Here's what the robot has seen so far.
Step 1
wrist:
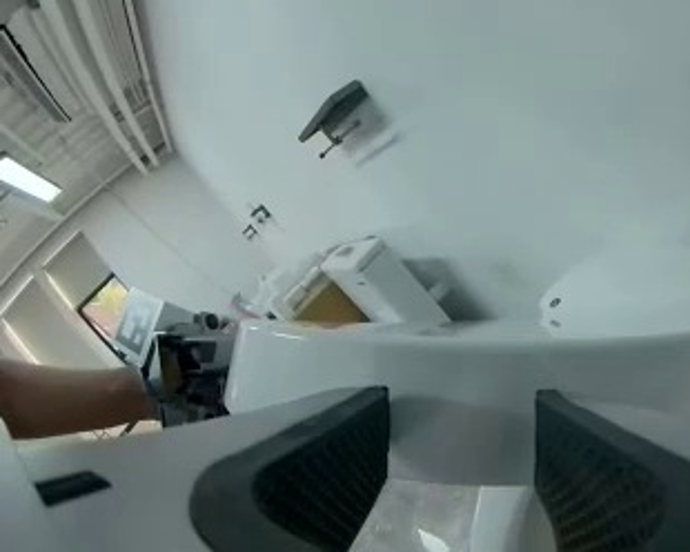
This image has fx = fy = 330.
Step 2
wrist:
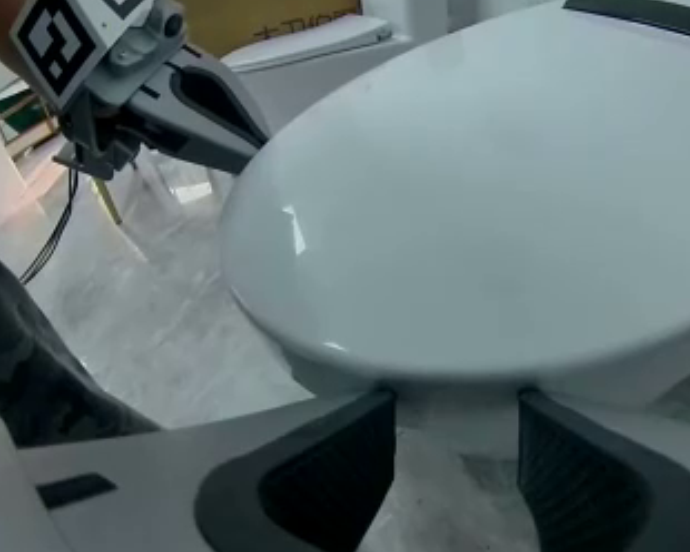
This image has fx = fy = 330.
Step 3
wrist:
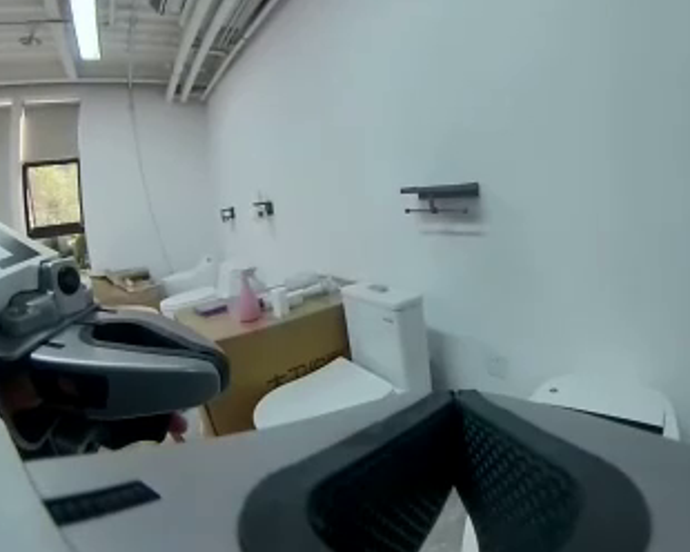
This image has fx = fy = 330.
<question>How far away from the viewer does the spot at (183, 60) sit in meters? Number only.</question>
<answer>2.91</answer>
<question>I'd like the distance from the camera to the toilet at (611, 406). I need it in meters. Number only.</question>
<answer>0.62</answer>
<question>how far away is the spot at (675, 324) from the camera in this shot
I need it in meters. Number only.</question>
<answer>0.56</answer>
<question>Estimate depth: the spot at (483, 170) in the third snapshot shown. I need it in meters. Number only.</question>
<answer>0.96</answer>
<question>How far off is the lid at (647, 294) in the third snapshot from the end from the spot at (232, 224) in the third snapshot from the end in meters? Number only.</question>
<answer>4.64</answer>
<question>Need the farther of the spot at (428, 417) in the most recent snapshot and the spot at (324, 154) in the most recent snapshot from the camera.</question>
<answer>spot at (324, 154) in the most recent snapshot</answer>
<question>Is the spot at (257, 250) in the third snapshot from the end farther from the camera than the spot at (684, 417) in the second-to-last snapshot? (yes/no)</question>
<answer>Yes</answer>
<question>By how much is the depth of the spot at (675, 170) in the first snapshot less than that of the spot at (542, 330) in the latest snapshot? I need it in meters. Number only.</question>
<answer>0.60</answer>
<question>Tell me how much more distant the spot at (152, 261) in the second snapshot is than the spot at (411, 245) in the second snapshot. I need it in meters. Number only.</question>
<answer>0.87</answer>
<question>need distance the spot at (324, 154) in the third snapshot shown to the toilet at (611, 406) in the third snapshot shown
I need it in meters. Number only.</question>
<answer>1.70</answer>
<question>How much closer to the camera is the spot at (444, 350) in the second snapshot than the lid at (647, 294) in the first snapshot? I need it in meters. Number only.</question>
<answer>0.26</answer>
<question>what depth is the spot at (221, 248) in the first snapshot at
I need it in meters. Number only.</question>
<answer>4.52</answer>
